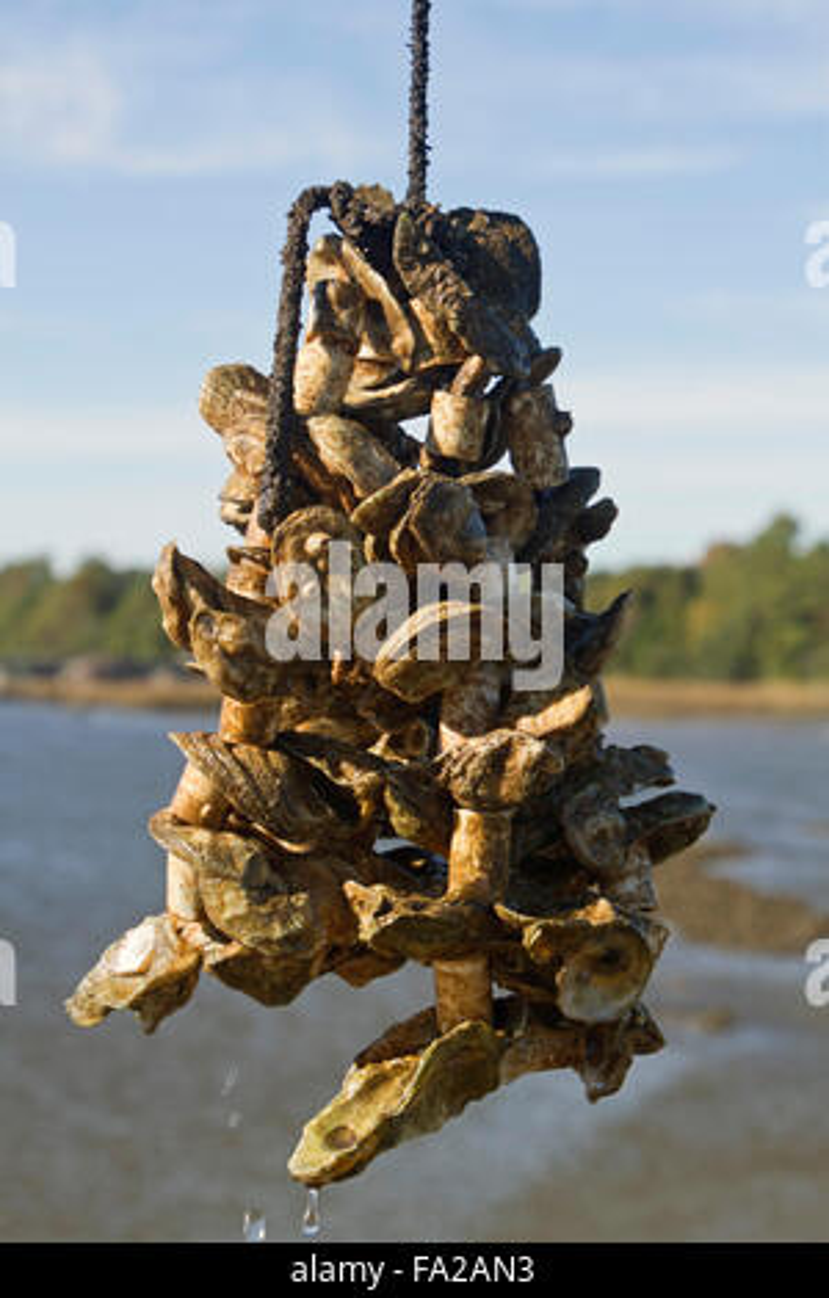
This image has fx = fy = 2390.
the barnacle encrusted rope located at (x=286, y=360) depth (from camera): 41.3 in.
depth to the oyster cluster: 41.5 in.
estimated 3D distance, the oyster cluster located at (x=407, y=735) to the barnacle encrusted rope located at (x=286, y=360): 6.8 in.
true distance the point at (x=468, y=675) to the point at (x=310, y=429): 5.2 in.
the point at (x=399, y=385) z-depth: 42.0 in.
distance between the point at (x=399, y=385) and the point at (x=636, y=959): 10.9 in.
